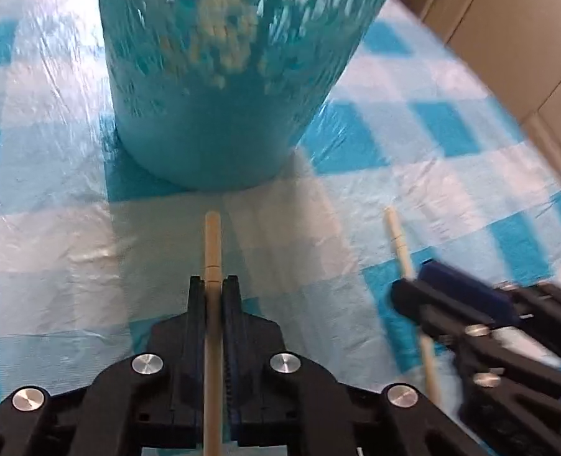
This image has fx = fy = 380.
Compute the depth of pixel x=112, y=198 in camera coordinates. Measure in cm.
Roughly 16.3 centimeters.
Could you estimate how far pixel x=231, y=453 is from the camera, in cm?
Roughly 12.7 centimeters.
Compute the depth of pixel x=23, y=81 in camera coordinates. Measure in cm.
Roughly 17.4 centimeters.
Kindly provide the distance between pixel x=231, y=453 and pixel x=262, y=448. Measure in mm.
Roughly 12 millimeters.
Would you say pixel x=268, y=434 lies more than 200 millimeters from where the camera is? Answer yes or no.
No.
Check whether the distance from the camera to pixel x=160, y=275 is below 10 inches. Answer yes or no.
Yes.
